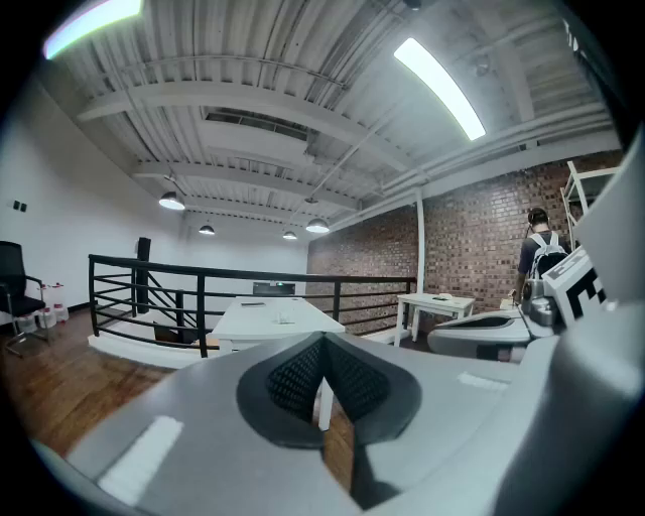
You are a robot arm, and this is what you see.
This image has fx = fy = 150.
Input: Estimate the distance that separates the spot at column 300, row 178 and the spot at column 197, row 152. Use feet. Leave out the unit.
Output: 7.3
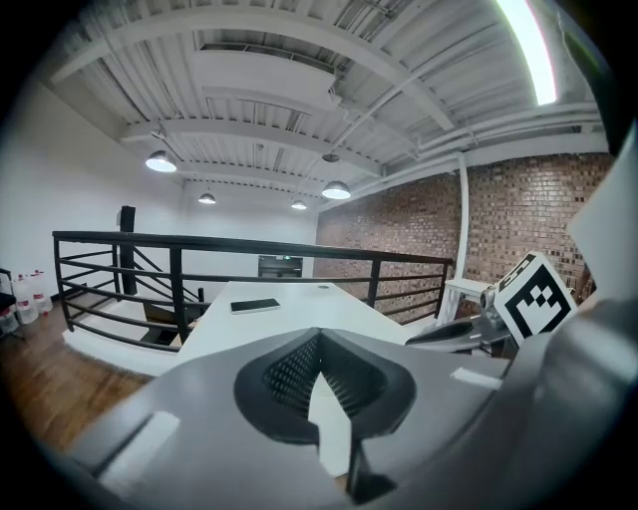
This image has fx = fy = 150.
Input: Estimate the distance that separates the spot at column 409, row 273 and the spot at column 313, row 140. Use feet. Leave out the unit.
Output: 10.0
